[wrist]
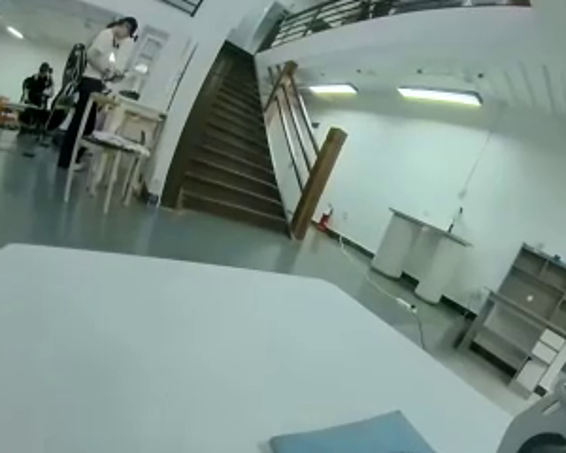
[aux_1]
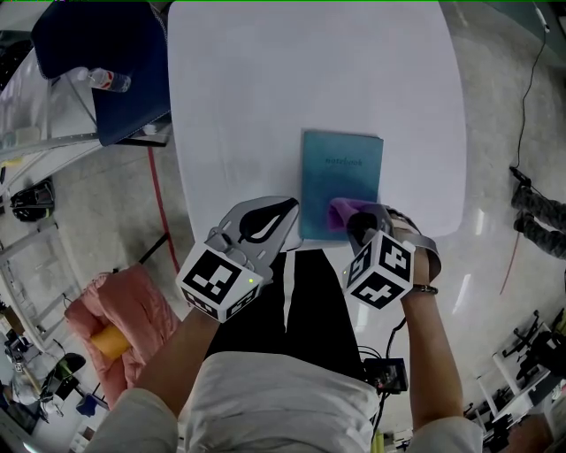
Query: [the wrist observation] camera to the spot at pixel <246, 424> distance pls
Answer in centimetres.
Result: 21.3 centimetres.
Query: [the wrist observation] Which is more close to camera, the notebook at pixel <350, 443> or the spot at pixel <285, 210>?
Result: The notebook at pixel <350, 443>.
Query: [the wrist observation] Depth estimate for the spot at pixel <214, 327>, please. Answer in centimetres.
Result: 35.3 centimetres.
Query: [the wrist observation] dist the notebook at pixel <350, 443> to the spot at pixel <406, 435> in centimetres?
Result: 6.7 centimetres.
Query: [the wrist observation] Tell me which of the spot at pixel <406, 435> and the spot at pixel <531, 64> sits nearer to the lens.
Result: The spot at pixel <406, 435>.
